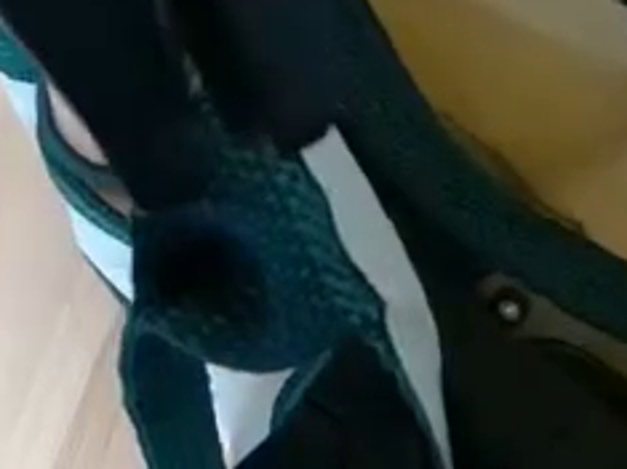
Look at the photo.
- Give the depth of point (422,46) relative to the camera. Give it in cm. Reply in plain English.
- From where the picture was taken, point (422,46) is about 10.1 cm away.
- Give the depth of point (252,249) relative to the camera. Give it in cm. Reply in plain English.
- From where the picture was taken, point (252,249) is about 8.8 cm away.
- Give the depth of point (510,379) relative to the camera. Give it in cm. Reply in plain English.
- From where the picture was taken, point (510,379) is about 7.9 cm away.
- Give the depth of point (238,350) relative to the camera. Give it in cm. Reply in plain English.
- From where the picture was taken, point (238,350) is about 9.4 cm away.
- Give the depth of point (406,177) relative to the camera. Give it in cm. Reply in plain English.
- From where the picture was taken, point (406,177) is about 9.9 cm away.
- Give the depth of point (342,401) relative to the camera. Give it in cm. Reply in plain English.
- From where the picture was taken, point (342,401) is about 7.5 cm away.
